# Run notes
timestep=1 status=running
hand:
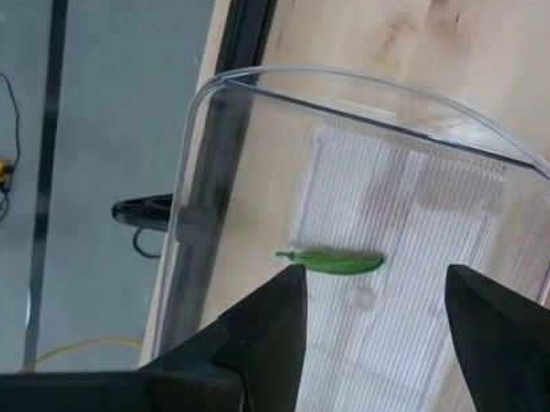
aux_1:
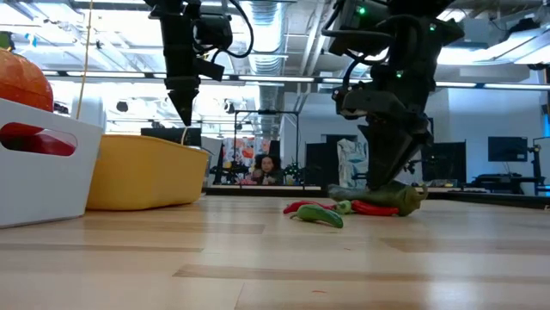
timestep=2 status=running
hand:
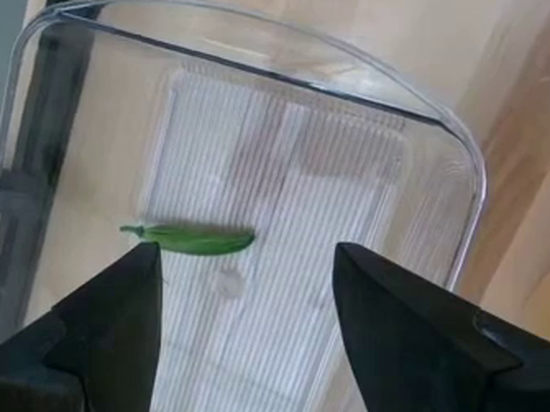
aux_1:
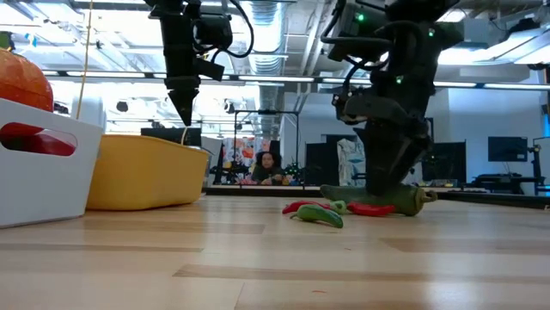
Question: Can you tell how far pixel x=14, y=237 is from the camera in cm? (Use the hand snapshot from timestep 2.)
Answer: 29.5 cm

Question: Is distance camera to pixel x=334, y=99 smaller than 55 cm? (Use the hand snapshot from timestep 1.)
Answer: yep

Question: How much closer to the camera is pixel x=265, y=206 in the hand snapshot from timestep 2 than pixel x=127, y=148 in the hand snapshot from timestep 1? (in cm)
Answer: 129.6 cm

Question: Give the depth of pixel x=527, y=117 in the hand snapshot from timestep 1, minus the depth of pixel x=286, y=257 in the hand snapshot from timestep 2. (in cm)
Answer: -6.0 cm

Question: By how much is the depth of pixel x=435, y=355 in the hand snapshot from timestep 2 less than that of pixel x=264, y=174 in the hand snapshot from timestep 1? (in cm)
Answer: 22.4 cm

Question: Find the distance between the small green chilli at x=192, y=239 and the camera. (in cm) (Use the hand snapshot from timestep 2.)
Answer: 27.7 cm

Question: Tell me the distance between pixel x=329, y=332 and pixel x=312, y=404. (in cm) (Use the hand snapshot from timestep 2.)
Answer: 4.3 cm

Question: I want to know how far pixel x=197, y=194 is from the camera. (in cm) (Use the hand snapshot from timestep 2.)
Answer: 27.6 cm

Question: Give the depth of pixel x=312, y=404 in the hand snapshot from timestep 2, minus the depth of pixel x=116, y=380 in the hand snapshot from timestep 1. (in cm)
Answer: 25.2 cm

